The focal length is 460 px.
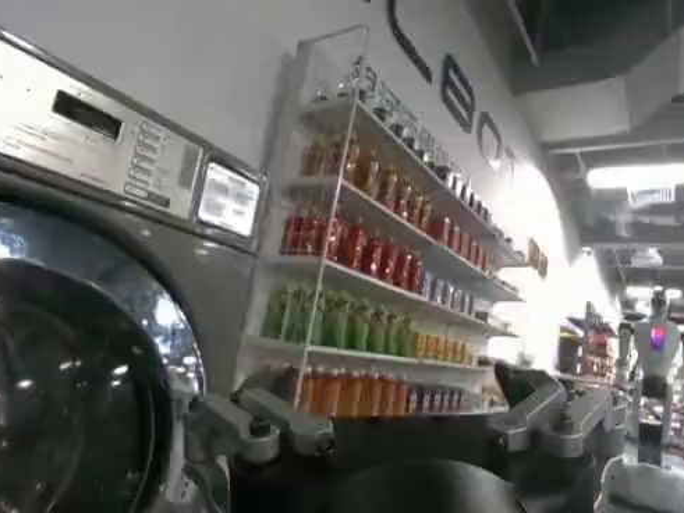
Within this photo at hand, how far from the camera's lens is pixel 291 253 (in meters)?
1.873

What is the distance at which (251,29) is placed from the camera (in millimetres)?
1869

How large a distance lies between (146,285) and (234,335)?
17.2cm

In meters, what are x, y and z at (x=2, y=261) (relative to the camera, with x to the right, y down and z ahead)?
(-0.345, 0.005, 0.492)

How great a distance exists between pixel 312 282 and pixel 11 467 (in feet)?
4.357

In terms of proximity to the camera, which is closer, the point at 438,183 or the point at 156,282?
the point at 156,282

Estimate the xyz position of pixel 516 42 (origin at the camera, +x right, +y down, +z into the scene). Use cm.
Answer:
(173.7, -212.8, 449.5)

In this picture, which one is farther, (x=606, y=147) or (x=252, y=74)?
(x=606, y=147)

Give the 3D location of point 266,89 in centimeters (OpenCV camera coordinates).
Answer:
(-30.6, -68.5, 194.2)

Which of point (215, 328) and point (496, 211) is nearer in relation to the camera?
point (215, 328)

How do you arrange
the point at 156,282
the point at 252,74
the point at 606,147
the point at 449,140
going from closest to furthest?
the point at 156,282 < the point at 252,74 < the point at 449,140 < the point at 606,147

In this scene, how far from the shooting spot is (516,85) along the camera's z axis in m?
4.538

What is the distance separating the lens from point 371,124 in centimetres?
187.9

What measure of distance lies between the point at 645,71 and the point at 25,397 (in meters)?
5.002

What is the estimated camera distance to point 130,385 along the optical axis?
2.020 ft

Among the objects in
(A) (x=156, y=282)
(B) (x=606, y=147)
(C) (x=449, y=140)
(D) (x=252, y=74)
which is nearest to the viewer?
(A) (x=156, y=282)

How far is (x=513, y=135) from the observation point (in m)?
4.486

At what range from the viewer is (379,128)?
6.279 ft

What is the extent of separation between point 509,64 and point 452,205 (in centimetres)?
242.6

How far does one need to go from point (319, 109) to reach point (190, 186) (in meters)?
1.331

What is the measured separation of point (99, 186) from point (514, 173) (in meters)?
4.550

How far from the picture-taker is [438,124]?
10.456 ft

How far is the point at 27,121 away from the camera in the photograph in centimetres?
48.9
